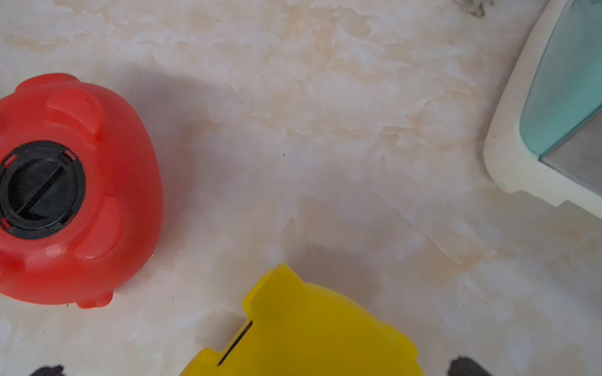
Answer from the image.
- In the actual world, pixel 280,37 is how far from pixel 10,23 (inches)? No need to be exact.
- 10 in
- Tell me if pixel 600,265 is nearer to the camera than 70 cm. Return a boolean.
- true
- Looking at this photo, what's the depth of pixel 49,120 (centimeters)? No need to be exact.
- 18 cm
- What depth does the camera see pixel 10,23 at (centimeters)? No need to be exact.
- 32 cm
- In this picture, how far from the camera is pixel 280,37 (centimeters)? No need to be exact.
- 33 cm
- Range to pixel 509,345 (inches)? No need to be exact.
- 10 in
